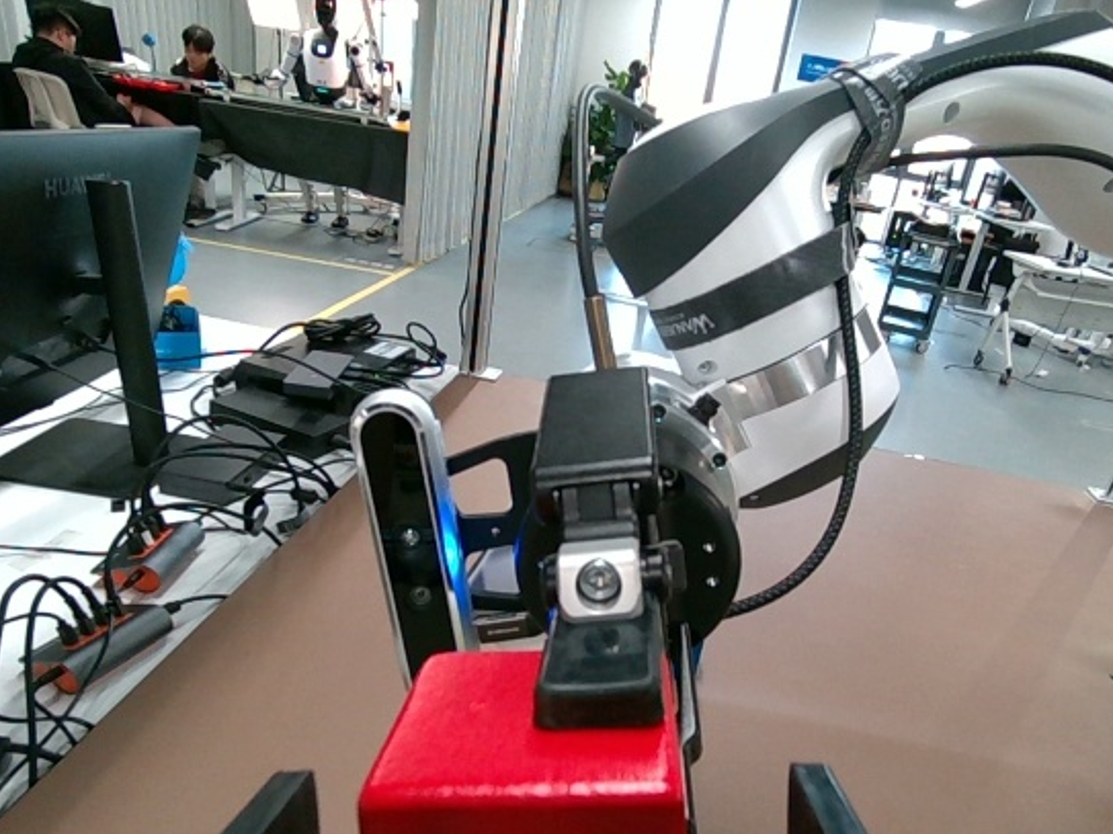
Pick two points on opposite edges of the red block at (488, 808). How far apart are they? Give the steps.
Actual span ≈ 5.3 cm
Opposite edges: (359, 808), (683, 808)
Apparent span = 683 − 359 = 324 px
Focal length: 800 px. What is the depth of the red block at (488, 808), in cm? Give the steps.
Depth = focal length × actual span ÷ apparent span = 800 × 5.3 ÷ 324 = 13.1 cm
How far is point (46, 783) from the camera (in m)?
0.557
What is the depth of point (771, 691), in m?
0.775
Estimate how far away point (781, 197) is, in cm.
33.8
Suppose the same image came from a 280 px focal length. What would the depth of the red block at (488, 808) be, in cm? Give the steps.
Depth = focal length × actual span ÷ apparent span = 280 × 5.3 ÷ 324 = 4.6 cm
